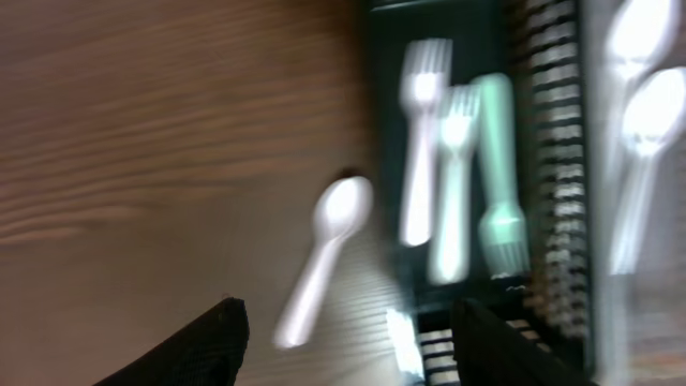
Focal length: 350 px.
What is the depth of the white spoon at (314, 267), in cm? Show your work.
Physical span ≈ 16.9 cm
Endpoints: (276, 346), (358, 177)
Span in the image = √((358 - 276)² + (346 - 177)²) = 188 px
Depth = focal length × physical span / span in the image = 350 × 16.9 / 188 = 31.5 cm
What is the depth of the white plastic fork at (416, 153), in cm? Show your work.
Physical span ≈ 16.5 cm
Endpoints: (406, 244), (429, 40)
Span in the image = √((429 - 406)² + (244 - 40)²) = 205 px
Depth = focal length × physical span / span in the image = 350 × 16.5 / 205 = 28.2 cm
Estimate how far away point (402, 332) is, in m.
0.312
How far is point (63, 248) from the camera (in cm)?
29.7
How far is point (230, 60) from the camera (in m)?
0.276
